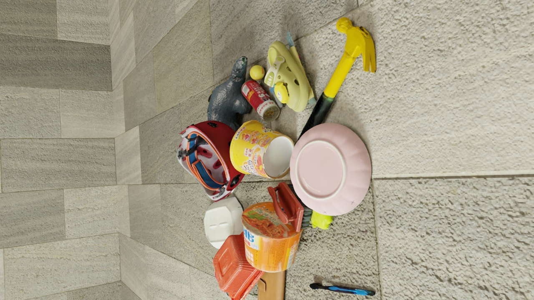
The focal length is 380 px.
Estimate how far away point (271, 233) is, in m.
0.85
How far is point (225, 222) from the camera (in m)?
1.23
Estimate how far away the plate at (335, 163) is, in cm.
78.1
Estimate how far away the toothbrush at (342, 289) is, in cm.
80.7
